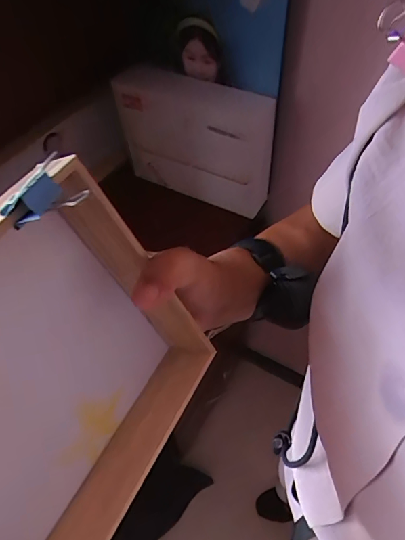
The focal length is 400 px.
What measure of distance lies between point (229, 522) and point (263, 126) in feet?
3.600

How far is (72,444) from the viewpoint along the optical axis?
240 mm

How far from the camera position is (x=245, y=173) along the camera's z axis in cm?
70.5

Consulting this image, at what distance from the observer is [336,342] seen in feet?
0.783

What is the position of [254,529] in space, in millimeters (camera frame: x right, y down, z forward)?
(154, 764, 1166)

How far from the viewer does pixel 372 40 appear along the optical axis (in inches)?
25.39

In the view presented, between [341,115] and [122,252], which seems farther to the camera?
[341,115]

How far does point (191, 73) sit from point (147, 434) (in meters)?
0.636

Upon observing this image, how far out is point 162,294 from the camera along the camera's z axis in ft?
0.742

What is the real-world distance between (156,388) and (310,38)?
565mm

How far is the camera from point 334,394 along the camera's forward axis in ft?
0.786

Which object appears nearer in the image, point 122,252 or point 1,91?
point 122,252

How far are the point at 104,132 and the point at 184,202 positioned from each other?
0.214 metres

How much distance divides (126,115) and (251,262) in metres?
0.542

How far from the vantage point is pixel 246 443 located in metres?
1.235

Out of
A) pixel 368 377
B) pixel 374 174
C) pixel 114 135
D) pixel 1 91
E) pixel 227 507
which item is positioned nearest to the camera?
pixel 368 377

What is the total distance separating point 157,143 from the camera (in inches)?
29.29

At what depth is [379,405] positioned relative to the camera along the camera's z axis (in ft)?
0.677

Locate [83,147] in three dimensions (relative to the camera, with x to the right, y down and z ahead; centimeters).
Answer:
(-24.5, -25.3, 81.7)

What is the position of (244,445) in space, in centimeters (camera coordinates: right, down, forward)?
(12.9, 54.6, 123.1)

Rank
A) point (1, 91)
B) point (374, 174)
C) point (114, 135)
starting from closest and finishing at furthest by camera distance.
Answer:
point (374, 174) < point (1, 91) < point (114, 135)

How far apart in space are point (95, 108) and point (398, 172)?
63.8 centimetres

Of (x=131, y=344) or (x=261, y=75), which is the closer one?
(x=131, y=344)
